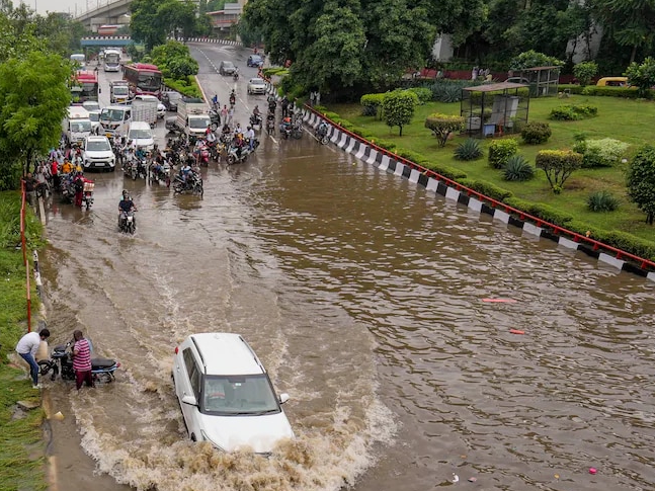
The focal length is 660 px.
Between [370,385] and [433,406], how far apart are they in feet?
3.71

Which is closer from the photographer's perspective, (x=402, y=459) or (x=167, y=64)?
(x=402, y=459)

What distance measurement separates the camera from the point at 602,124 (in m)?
32.7

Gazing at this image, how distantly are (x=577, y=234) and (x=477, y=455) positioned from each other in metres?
11.5

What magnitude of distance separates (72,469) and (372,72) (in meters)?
34.6

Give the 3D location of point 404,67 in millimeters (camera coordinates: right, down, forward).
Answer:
(4581, -10950, 41104)

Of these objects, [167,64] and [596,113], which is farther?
[167,64]

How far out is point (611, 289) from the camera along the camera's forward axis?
55.6 ft

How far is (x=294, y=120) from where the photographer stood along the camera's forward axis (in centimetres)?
3902

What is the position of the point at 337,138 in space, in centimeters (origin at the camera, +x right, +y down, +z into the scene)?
(46, -587, 3610)

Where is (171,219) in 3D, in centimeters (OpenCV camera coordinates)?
(-503, -85, 2063)

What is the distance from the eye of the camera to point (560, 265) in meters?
18.5

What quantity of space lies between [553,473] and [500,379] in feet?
8.60

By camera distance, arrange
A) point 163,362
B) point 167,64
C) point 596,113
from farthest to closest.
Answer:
point 167,64, point 596,113, point 163,362

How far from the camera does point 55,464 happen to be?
855 centimetres

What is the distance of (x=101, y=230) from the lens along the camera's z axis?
62.5 ft

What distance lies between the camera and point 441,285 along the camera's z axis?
16.4 metres

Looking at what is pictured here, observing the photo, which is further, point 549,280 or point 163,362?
point 549,280

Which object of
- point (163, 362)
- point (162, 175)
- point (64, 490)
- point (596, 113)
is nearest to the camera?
point (64, 490)

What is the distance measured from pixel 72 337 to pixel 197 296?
12.4 feet

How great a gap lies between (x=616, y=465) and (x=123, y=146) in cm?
2348

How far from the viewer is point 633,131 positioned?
101ft

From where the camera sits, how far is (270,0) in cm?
4167
